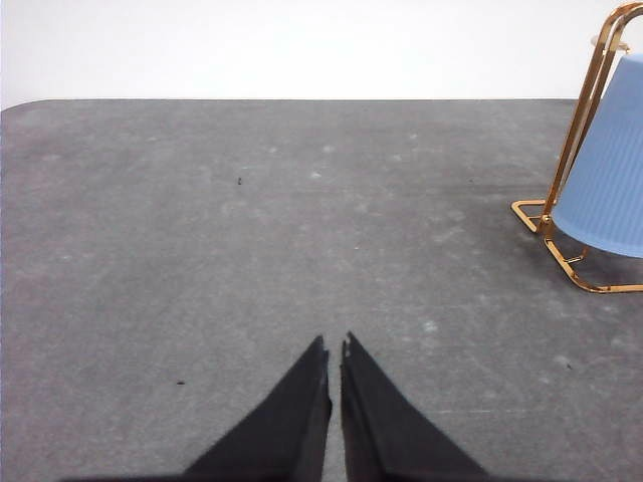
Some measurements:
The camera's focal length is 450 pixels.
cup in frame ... yes
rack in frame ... yes
